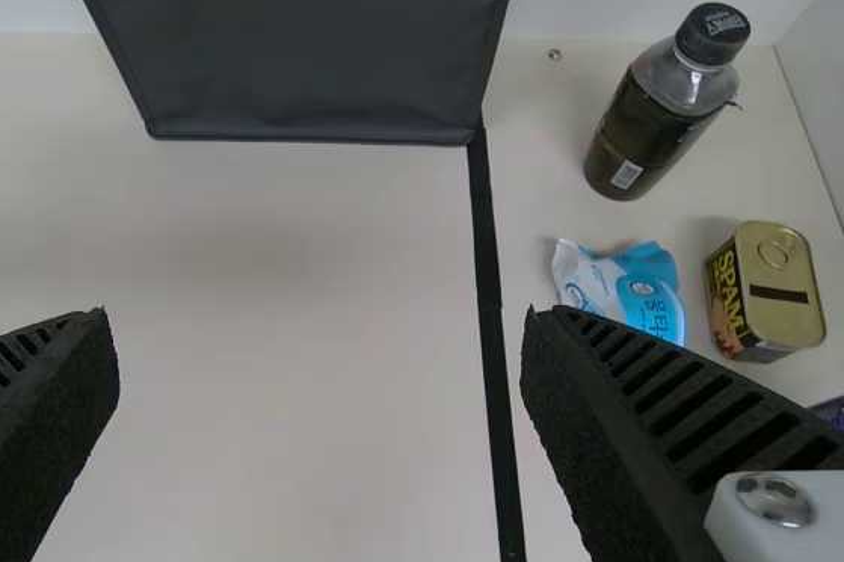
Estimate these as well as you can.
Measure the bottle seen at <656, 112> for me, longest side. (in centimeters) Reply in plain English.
In the real world, the longest dimension of the bottle seen at <656, 112> is about 17.0 centimeters.
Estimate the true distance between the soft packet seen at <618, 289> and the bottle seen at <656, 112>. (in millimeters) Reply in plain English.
The vector from the soft packet seen at <618, 289> to the bottle seen at <656, 112> has a length of 133 millimeters.
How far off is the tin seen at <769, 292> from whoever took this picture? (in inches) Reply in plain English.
In camera coordinates, the tin seen at <769, 292> has a depth of 17.4 inches.
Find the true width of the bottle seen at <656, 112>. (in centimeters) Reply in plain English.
To grasp the bottle seen at <656, 112>, the gripper must open about 7.6 centimeters.
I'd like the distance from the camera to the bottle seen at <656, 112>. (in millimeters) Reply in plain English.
From the lens, the bottle seen at <656, 112> is about 434 millimeters away.
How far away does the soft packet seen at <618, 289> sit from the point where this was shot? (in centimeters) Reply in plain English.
From the viewpoint of this photo, the soft packet seen at <618, 289> is 43.3 centimeters away.
